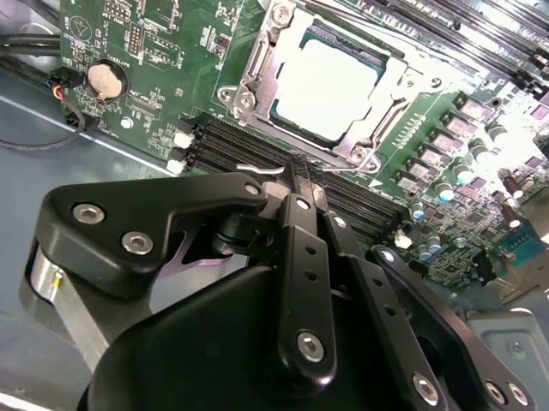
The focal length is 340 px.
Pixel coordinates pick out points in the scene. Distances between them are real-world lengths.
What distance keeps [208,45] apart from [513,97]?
15.5 cm

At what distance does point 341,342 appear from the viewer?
77 mm

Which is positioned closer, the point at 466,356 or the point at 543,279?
the point at 466,356

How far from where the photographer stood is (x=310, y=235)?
3.92 inches

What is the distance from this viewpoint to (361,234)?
23.2cm

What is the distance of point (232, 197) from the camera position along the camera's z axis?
0.105 meters

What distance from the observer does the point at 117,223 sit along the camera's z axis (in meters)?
0.074

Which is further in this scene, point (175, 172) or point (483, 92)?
point (175, 172)

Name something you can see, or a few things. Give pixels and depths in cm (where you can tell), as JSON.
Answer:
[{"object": "metal load plate", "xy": [258, 81], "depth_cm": 17.7}, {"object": "thin wire socket lever", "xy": [258, 168]}, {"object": "cpu", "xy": [330, 79], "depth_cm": 16.7}, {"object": "coin battery", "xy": [107, 81], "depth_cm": 19.2}]

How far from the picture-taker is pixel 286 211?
111 millimetres

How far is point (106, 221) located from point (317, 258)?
5.2cm

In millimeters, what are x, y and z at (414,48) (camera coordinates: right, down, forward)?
(66, -73, 158)

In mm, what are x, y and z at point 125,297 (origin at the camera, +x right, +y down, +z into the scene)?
(-31, 20, 71)

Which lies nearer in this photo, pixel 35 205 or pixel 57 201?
pixel 57 201

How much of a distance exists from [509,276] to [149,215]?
22.4 centimetres

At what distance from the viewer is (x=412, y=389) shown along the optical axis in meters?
0.062

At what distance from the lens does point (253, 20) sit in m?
0.164

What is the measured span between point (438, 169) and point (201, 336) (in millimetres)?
177
